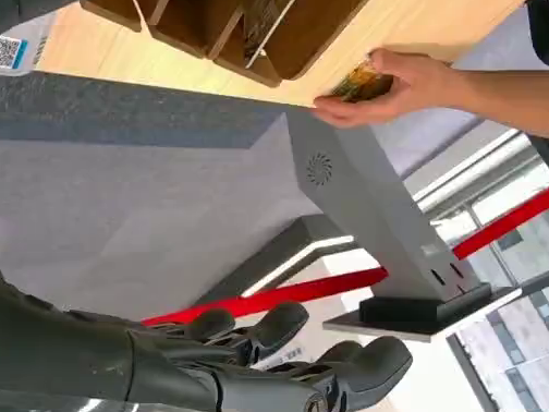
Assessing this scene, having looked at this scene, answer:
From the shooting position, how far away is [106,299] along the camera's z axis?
3294 mm

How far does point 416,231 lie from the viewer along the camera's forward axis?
4.076 feet

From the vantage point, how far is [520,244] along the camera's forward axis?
3.813m

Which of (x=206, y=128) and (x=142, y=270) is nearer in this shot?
(x=206, y=128)

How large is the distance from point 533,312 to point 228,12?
4.303 metres

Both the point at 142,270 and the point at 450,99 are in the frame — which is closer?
the point at 450,99

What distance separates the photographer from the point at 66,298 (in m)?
2.959

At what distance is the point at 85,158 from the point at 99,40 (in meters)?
1.555

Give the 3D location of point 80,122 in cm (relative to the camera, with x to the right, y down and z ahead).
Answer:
(-64.3, -27.5, 157.0)

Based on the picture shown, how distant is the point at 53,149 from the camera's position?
1.640 metres

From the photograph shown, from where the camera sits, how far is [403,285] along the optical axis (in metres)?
1.175

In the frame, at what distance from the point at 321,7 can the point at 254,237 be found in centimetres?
321.2

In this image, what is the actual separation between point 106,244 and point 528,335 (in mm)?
3385

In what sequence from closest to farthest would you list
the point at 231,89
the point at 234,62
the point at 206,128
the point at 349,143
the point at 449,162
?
the point at 234,62
the point at 231,89
the point at 349,143
the point at 206,128
the point at 449,162

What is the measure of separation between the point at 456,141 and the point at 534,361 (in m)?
1.996

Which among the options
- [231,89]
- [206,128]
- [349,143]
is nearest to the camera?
[231,89]

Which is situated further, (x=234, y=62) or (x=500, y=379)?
(x=500, y=379)

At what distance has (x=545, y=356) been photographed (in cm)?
373.6

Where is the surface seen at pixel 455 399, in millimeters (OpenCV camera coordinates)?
(1330, 1421, 3385)

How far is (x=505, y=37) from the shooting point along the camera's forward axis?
222.0 cm

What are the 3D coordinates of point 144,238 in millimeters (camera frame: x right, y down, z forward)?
(-720, 178, 2610)

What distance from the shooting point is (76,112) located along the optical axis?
1.521 metres

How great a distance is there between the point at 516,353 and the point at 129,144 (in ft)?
11.928
